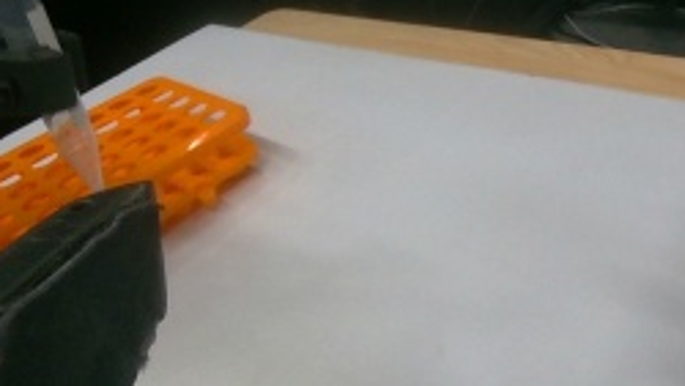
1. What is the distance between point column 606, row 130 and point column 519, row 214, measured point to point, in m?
Around 0.097 m.
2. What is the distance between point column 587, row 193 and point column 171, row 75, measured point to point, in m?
Around 0.421 m.
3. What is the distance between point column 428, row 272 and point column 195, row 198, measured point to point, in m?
Around 0.165 m.
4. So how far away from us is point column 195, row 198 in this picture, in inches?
Around 15.4 in.
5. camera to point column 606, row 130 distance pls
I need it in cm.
Around 36.8 cm.
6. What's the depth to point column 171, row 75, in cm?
Around 59.3 cm.
